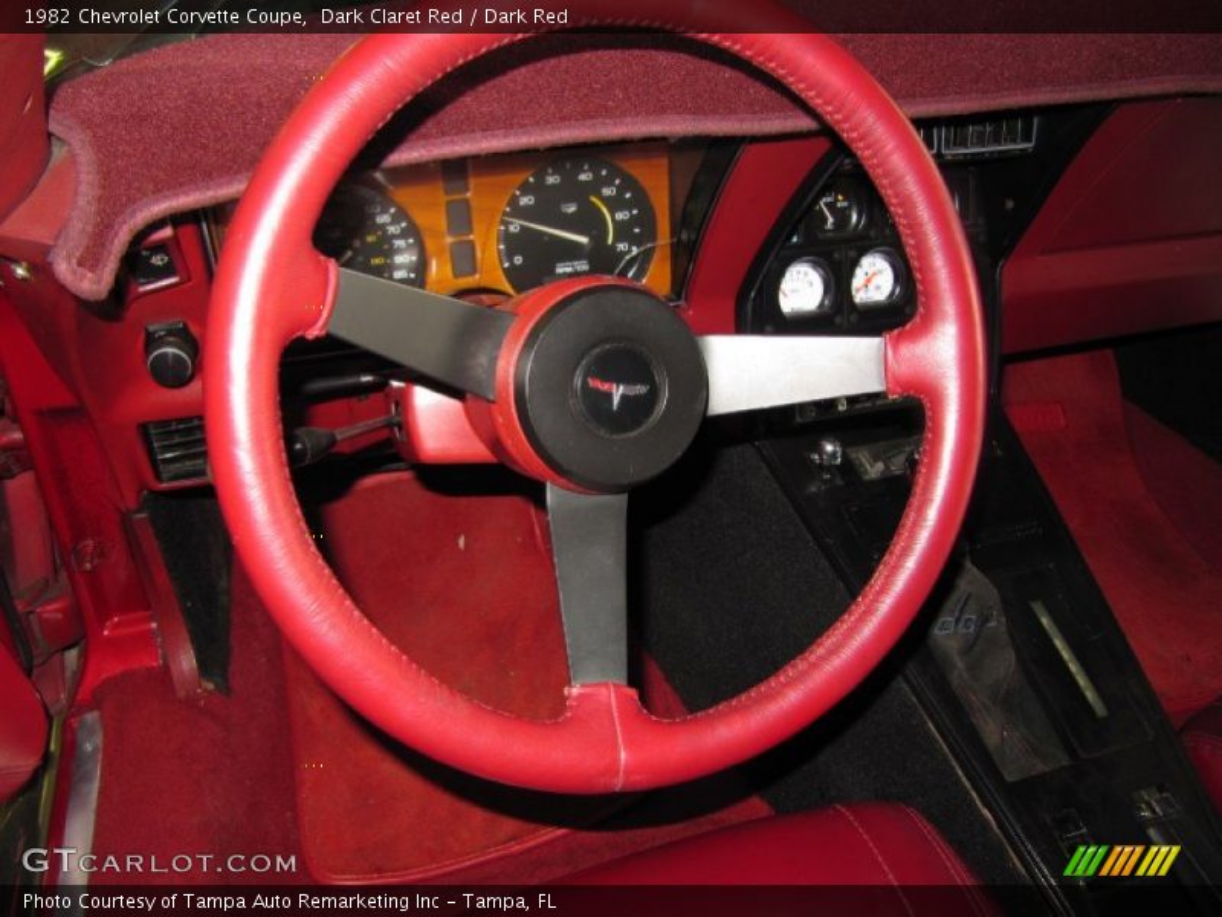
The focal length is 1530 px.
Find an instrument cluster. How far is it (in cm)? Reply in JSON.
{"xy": [507, 222], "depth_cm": 98.1}
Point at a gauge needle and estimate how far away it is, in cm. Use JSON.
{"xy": [550, 231], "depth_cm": 99.3}
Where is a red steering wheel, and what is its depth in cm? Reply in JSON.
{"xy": [573, 422], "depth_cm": 78.0}
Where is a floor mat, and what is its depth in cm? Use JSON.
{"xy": [480, 651], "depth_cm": 125.5}
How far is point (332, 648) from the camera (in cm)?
72.6
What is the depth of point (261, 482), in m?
0.715
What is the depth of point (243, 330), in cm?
71.3
